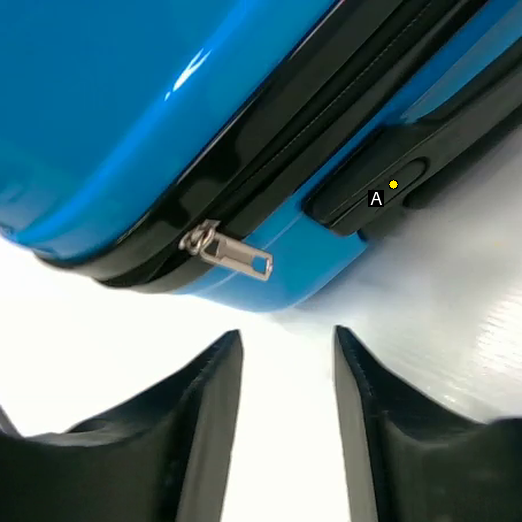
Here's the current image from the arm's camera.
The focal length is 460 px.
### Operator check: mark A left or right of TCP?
right

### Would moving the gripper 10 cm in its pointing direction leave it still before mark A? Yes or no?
No.

